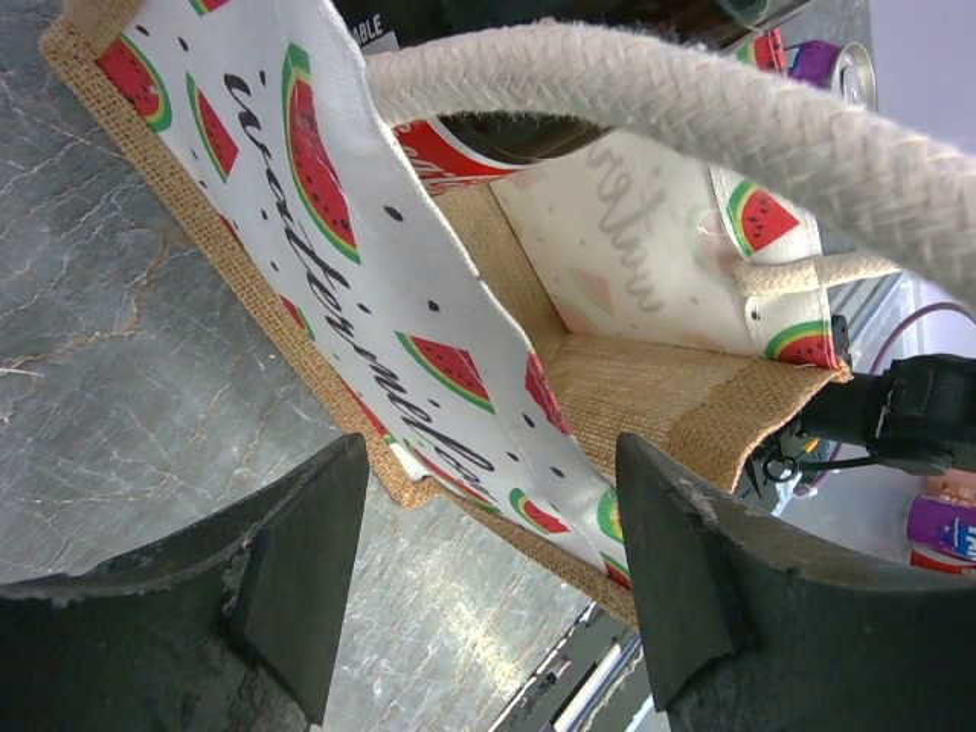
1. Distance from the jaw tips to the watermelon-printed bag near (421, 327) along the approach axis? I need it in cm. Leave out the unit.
2.0
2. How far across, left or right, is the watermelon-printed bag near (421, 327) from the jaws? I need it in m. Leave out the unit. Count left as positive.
0.016
